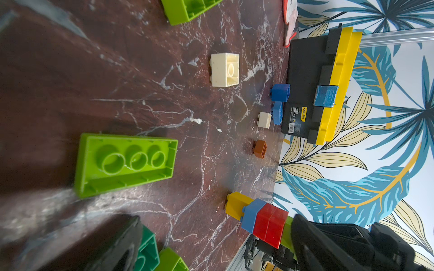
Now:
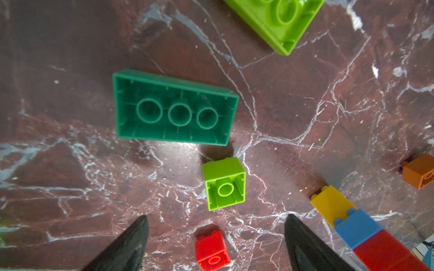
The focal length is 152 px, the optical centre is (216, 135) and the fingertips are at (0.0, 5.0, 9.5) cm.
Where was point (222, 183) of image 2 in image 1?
[172, 270]
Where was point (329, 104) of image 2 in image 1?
[206, 162]
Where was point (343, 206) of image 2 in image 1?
[240, 204]
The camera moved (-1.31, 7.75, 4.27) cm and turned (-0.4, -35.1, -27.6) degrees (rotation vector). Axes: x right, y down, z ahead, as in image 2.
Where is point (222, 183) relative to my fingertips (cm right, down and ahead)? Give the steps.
Same point in image 1: (172, 270)
Lens distortion: small
Without the rotation = (172, 270) rotated by (0.4, 35.1, 27.6) degrees = (211, 244)
Shift in y = 244 - 183 = 61 px
Pixels from centre = 244 - 135 = 109 px
Depth = (focal length * move down - pixels from centre * move ahead) / shift = (152 * 7.75 - 109 * 4.27) / 61 = (1178 - 465.43) / 61 = 712.57 / 61 = 11.7 cm
Right of the camera ~ 0.5 cm
Down from the camera ~ 3.5 cm
Offset = (right, down, depth) - fingertips = (0.5, 3.5, 11.7) - (0.0, 5.0, 9.5) = (0.5, -1.5, 2.2) cm
If I closed now, would that point be between the fingertips? no
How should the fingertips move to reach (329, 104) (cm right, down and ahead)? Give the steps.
Same point in image 1: (206, 162)
Lens distortion: small
Without the rotation = (206, 162) rotated by (0.4, 35.1, 27.6) degrees = (290, 180)
Shift in y = 180 - 104 = 76 px
Pixels from centre = 180 - 135 = 45 px
Depth = (focal length * move down - pixels from centre * move ahead) / shift = (152 * 7.75 - 45 * 4.27) / 76 = (1178 - 192.15) / 76 = 985.85 / 76 = 13.0 cm
Right of the camera ~ 9.7 cm
Down from the camera ~ -2.4 cm
Offset = (right, down, depth) - fingertips = (9.7, -2.4, 13.0) - (0.0, 5.0, 9.5) = (9.7, -7.4, 3.5) cm
If I closed now, would that point be between the fingertips? no
